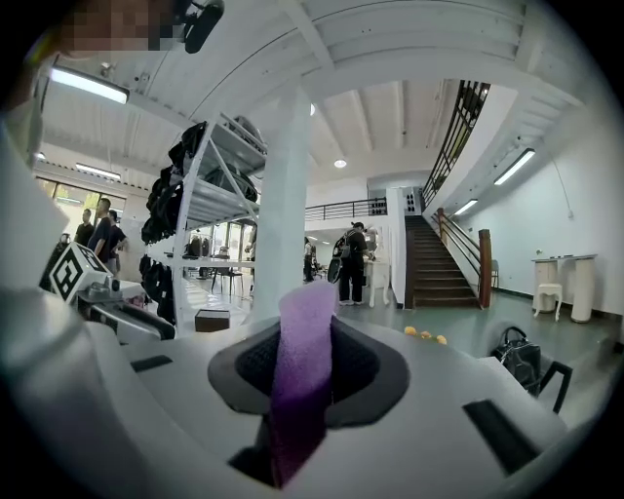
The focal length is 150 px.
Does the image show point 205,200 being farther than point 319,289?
Yes

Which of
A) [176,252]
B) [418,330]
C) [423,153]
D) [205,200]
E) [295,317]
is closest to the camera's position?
[295,317]

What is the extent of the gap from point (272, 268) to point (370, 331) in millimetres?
799

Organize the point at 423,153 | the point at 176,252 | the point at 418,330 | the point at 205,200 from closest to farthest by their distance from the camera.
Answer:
1. the point at 176,252
2. the point at 205,200
3. the point at 418,330
4. the point at 423,153

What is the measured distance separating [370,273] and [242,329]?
2672 mm

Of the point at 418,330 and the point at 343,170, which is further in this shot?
the point at 343,170

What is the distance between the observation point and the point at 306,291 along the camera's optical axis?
9.7 cm

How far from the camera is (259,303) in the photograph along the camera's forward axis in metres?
0.833

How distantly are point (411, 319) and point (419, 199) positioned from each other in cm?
513.4

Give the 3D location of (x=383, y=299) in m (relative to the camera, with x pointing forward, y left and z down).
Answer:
(2.398, -1.268, 0.984)

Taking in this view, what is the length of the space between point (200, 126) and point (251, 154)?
1.536 ft

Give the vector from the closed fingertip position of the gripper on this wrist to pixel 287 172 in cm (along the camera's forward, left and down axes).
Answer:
(75.0, 15.2, -50.7)

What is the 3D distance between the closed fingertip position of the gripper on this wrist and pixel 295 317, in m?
0.027

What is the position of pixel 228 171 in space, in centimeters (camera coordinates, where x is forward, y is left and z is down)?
(74.1, 49.2, -43.2)

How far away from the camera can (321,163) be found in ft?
19.521

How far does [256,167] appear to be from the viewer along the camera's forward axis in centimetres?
117.8

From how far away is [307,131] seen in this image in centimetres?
106.5

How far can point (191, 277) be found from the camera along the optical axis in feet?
12.132

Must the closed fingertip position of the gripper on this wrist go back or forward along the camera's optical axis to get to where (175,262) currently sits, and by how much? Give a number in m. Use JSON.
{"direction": "forward", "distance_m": 0.401}

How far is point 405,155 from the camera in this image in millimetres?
4666

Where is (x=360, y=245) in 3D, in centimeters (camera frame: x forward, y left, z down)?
(243.4, -80.8, 0.6)

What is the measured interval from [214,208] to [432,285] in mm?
3381

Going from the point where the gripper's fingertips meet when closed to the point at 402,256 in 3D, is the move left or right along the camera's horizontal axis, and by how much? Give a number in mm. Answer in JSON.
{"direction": "right", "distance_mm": 1438}

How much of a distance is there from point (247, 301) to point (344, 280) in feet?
6.115

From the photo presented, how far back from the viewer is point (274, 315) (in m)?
0.788

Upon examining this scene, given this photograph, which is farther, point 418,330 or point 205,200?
point 418,330

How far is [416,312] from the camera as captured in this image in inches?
71.59
